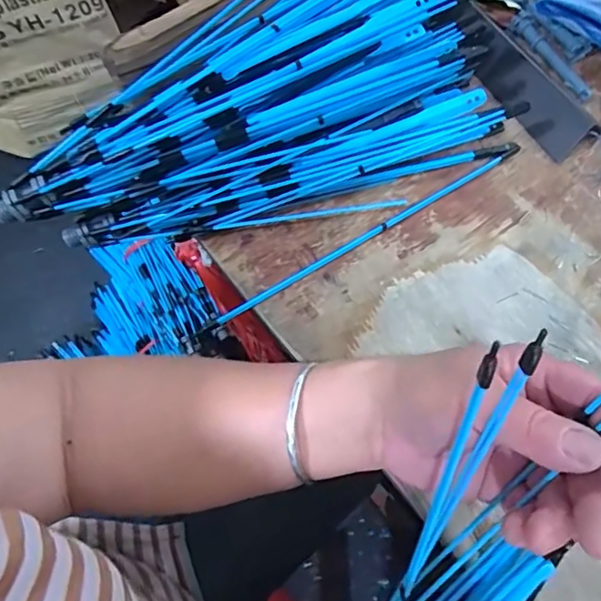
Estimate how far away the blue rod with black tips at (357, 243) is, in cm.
36.6
